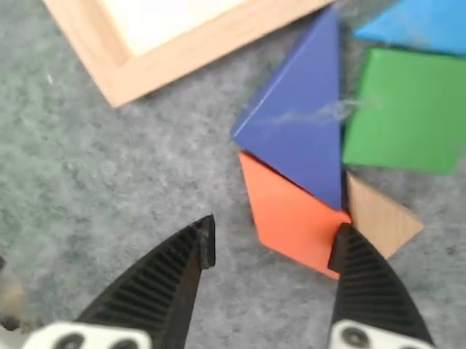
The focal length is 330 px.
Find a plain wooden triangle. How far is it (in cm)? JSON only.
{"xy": [380, 219], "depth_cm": 11.4}
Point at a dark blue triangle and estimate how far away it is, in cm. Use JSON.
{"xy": [298, 139], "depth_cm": 10.3}
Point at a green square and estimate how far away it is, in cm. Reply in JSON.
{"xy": [404, 109], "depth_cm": 9.7}
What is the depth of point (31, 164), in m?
0.12
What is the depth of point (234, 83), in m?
0.10
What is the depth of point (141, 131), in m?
0.11
